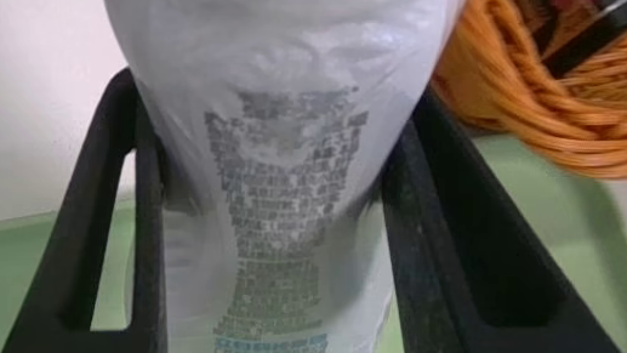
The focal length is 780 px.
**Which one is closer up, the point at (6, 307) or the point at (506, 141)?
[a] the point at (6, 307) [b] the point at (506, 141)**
[a]

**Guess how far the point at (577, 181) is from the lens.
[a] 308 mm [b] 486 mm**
[a]

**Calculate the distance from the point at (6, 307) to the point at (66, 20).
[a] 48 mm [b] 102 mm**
[b]

